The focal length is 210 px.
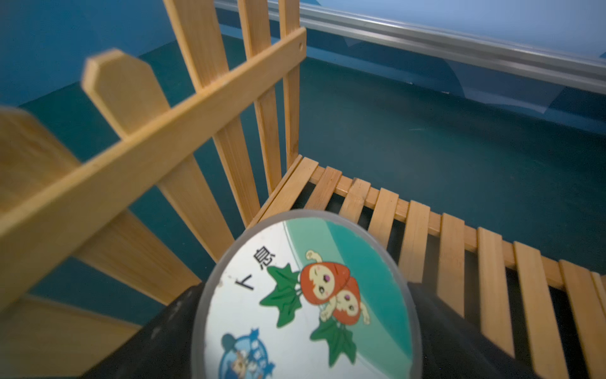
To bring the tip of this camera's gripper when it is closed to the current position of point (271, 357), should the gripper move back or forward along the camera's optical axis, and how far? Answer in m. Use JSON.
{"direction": "back", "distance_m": 0.028}

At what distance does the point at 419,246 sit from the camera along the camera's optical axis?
7.55 inches

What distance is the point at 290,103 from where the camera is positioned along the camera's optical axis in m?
0.184

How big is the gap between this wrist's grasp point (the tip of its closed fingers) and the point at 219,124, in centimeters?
9.1

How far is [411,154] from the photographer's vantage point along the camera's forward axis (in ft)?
0.963

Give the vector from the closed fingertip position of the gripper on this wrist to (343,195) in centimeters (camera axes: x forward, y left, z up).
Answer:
(13.9, -4.4, 3.2)

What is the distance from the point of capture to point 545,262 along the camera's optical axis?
0.192 meters

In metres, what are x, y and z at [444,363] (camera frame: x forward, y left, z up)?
(0.075, -0.050, -0.061)

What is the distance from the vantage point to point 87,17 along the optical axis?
39.2 centimetres

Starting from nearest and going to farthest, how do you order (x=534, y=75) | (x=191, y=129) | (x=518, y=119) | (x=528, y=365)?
(x=191, y=129) < (x=528, y=365) < (x=534, y=75) < (x=518, y=119)

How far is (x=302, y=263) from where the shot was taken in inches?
3.22

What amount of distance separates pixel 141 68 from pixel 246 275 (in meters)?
0.079

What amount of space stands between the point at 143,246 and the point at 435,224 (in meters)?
0.233

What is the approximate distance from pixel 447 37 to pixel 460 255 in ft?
1.008

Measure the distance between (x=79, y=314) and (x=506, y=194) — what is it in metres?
0.378

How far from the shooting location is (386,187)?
0.841 ft

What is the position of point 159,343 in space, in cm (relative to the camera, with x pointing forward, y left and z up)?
(6.9, 4.7, -5.0)

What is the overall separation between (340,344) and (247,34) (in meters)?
0.139

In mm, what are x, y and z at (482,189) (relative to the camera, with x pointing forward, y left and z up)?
(260, -219, -14)

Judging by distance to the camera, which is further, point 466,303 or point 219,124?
point 466,303

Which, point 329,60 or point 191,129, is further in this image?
point 329,60

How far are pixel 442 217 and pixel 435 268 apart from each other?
49mm

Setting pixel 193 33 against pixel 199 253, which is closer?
pixel 193 33

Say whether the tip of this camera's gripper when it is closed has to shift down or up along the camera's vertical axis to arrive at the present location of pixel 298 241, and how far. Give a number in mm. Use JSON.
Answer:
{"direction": "up", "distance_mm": 27}

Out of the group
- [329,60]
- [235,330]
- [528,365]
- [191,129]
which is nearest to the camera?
[235,330]

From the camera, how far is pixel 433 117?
348mm

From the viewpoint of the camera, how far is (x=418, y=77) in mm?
407
